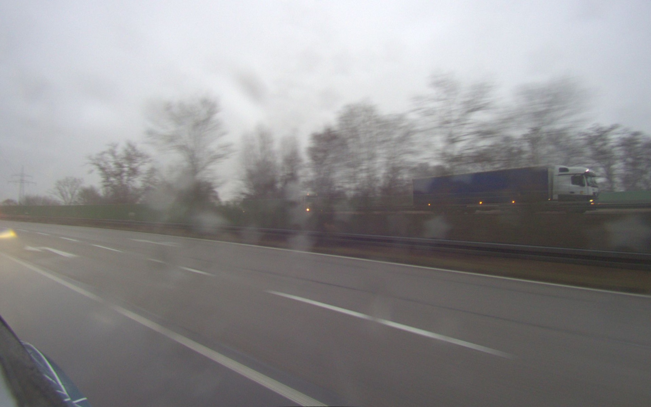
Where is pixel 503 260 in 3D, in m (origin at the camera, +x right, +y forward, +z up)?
(4.38, 8.11, -1.35)

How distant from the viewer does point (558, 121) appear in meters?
18.6

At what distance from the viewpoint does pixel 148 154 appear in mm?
39335

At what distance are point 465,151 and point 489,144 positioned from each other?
315cm

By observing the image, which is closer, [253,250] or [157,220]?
[253,250]

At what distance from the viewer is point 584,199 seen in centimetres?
1902

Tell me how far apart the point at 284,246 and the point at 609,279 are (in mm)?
8958

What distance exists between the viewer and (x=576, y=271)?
7.12 metres

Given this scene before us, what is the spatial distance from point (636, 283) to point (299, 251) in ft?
27.4

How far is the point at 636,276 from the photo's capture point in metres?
6.40

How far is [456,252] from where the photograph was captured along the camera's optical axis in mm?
8652

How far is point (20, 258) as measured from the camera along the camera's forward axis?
34.3 feet

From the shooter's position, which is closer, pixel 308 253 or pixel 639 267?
pixel 639 267

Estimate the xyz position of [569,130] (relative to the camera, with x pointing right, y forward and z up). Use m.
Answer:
(13.05, 17.72, 3.68)

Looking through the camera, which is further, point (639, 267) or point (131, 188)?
point (131, 188)

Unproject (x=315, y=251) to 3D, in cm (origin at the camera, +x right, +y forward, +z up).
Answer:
(-16, 1121, -157)

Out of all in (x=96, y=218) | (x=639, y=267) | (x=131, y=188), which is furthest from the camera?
(x=131, y=188)

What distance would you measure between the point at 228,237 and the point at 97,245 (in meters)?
5.47

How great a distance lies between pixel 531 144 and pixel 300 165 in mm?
20030

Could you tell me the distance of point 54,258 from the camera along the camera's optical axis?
10.4 meters

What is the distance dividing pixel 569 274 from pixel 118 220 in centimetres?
2875

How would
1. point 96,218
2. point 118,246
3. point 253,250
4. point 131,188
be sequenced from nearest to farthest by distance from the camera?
point 253,250, point 118,246, point 96,218, point 131,188

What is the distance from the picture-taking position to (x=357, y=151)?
29679 millimetres
